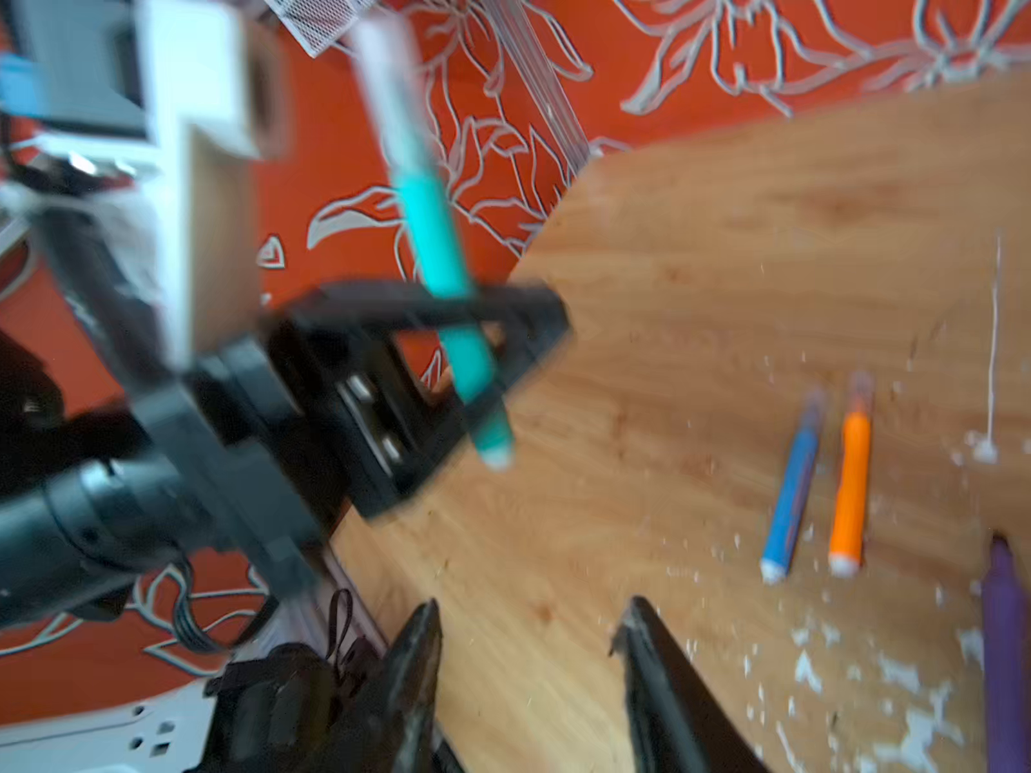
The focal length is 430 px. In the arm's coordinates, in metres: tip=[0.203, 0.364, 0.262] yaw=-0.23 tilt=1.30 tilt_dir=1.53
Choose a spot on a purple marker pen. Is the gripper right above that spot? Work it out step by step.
Purple marker pen: pixel (1006, 636)
Spot straight below the gripper: (782, 741)
Offset right in the picture ~ 0.116 m
Offset up in the picture ~ 0.028 m
Picture right, in the arm's axes = (cos(yaw), sin(yaw)) = (cos(-0.23), sin(-0.23)) = (0.974, -0.228)
Picture up, in the arm's axes = (-sin(yaw), cos(yaw)) = (0.228, 0.974)
Move = offset right * picture right + offset up * picture up = 0.116 * (0.974, -0.228) + 0.028 * (0.228, 0.974) = (0.119, 0.001) m
New position = tip + move = (0.203, 0.364) + (0.119, 0.001) = (0.322, 0.365) m
Distance to move = sqrt(0.119**2 + 0.001**2) = 0.119 m
Lined up (within 0.02 m)? 0.119 >= 0.02, so no
